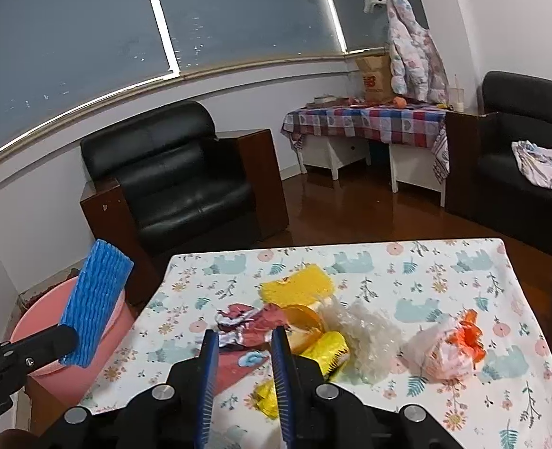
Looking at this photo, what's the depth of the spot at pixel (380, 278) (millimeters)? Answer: 345 mm
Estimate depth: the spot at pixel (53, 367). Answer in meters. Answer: 0.240 m
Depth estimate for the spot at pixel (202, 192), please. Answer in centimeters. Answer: 132.2 cm
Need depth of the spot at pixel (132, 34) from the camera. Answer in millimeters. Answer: 1415 mm
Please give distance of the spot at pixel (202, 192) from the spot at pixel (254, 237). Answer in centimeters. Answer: 34.2 cm
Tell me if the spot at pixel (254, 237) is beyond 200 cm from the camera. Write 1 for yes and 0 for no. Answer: 0
